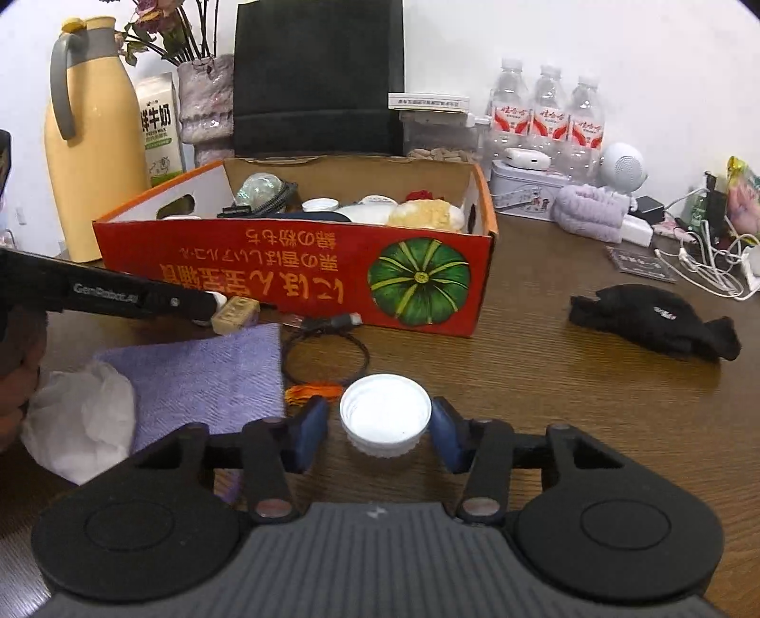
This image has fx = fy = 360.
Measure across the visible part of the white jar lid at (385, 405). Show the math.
Real span ≈ 3.6 cm
Edge pixels: (385, 373), (385, 458)
Apparent span = 458 - 373 = 85 px
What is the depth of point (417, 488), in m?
0.14
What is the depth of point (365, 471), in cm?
14.1
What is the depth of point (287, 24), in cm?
35.7
